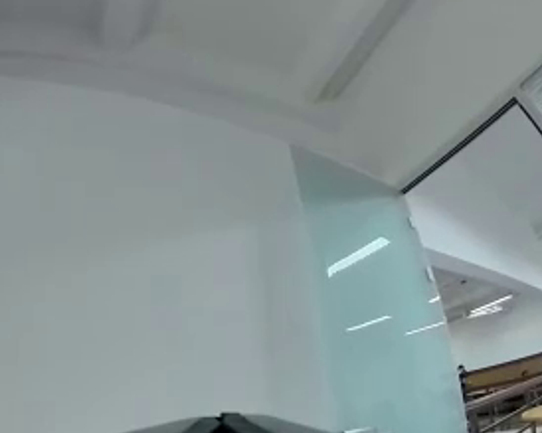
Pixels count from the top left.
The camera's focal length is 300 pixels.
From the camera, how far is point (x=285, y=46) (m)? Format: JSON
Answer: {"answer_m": 2.33}
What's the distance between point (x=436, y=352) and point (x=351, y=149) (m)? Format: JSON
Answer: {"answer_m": 1.63}
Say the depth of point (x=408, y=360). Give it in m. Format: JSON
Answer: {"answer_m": 1.23}
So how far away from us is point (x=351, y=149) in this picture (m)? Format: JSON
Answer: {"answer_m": 2.45}
